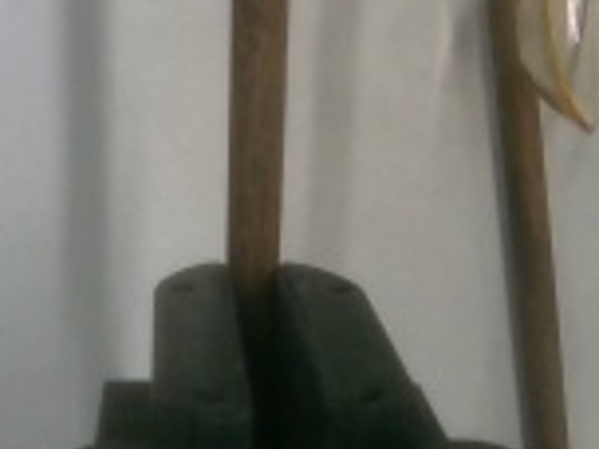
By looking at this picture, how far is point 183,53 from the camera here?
148mm

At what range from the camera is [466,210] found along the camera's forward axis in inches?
6.51

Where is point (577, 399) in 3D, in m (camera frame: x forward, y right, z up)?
(0.175, 0.053, -0.035)

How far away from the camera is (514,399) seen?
0.559 feet

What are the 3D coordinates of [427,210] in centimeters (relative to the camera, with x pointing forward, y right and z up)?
(16.3, 2.3, 0.2)

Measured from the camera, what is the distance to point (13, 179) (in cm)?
14.0

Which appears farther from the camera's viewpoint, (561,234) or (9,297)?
(561,234)

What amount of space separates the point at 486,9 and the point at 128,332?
0.087 meters

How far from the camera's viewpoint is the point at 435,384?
16.5 centimetres

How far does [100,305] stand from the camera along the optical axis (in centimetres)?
14.5

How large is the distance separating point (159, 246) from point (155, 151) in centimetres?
1.6

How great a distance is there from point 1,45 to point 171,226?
4.2cm

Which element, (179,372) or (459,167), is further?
(459,167)

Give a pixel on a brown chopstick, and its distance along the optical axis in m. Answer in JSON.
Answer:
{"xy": [258, 80], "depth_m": 0.085}

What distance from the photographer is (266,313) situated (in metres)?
0.090

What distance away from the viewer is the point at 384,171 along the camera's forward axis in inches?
6.30

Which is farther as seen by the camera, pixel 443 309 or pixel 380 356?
pixel 443 309

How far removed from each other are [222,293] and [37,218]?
2.59 inches
